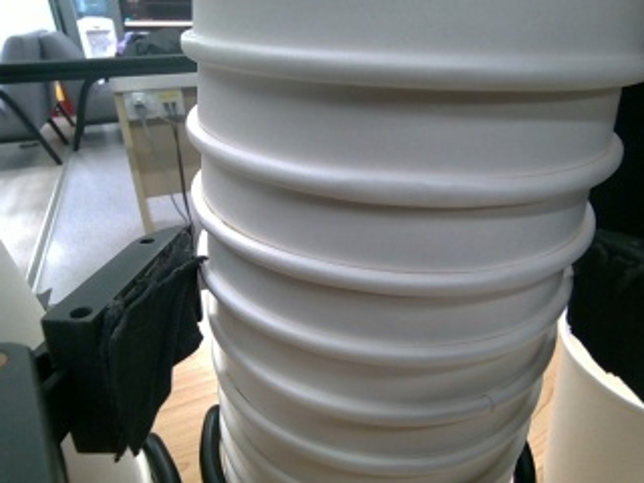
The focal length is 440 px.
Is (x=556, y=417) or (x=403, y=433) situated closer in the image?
(x=403, y=433)

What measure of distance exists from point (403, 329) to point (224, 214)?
3.2cm

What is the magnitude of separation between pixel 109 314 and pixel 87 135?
13.176 feet

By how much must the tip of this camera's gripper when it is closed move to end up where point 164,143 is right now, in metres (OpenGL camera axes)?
(-0.521, 0.322, -1.313)

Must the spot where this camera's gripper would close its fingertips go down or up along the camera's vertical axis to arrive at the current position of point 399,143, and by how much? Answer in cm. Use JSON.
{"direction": "up", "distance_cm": 1.9}

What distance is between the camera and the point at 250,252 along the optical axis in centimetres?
6.3

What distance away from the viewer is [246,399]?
0.264 ft

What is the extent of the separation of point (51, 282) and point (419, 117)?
75.42 inches

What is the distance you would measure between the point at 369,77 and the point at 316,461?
6.3 centimetres

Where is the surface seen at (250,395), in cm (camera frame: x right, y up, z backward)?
(-1.3, -2.8, -7.9)

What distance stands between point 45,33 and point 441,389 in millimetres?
3668

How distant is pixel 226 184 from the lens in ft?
0.213

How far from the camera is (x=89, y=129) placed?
3.711 meters

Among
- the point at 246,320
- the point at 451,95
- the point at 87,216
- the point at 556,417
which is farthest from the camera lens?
the point at 87,216

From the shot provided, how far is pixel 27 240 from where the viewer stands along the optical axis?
196.5cm

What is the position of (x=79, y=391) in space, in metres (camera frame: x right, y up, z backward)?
(-0.037, -0.023, -0.068)

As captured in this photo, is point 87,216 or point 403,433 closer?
point 403,433

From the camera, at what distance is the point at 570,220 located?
0.205 ft

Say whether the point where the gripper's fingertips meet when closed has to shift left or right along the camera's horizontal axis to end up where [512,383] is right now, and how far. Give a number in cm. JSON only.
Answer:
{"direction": "right", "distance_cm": 1.7}

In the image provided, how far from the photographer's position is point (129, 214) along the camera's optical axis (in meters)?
2.202

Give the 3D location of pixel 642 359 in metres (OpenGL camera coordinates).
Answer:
(0.061, -0.022, -0.079)

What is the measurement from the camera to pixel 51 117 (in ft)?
10.482

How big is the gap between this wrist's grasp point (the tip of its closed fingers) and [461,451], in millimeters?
49

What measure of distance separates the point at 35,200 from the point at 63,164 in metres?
0.643

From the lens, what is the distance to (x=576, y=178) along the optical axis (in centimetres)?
5.6

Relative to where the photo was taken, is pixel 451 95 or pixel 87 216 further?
pixel 87 216

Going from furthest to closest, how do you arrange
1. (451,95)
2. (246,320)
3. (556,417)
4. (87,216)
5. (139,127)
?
(87,216) → (139,127) → (556,417) → (246,320) → (451,95)
